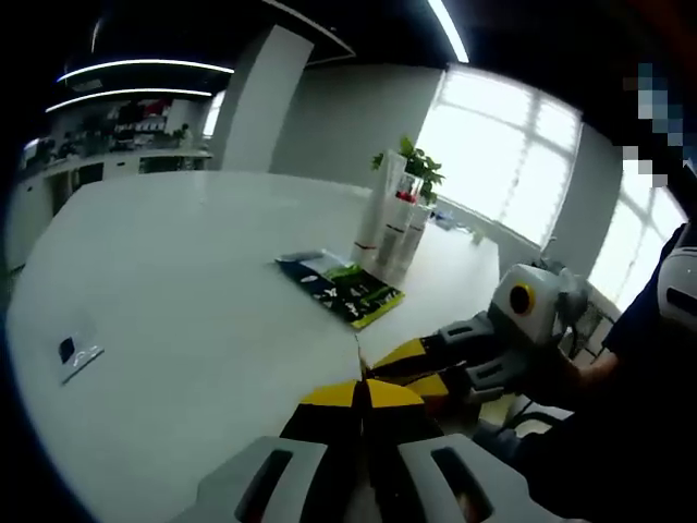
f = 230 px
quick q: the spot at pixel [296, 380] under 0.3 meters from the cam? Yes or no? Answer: Yes.
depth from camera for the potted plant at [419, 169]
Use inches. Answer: 38.7 inches.
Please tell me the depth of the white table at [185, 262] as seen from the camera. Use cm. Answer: 22.8 centimeters.
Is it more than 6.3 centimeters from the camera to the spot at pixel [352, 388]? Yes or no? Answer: Yes.
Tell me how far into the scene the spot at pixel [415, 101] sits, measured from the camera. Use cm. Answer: 205.2 centimeters.
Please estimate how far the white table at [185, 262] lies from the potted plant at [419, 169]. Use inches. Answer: 40.4 inches.
